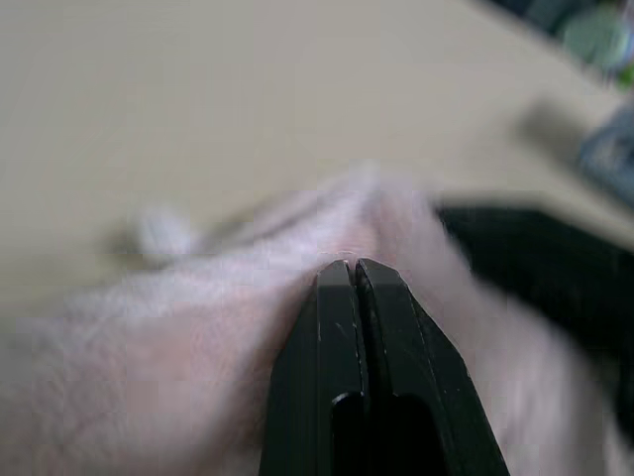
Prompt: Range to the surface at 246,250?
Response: About 95 millimeters

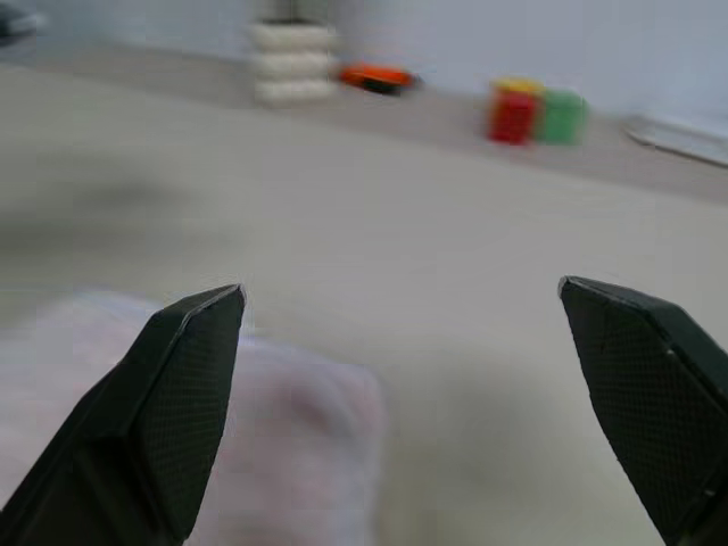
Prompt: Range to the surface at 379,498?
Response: About 142 millimeters

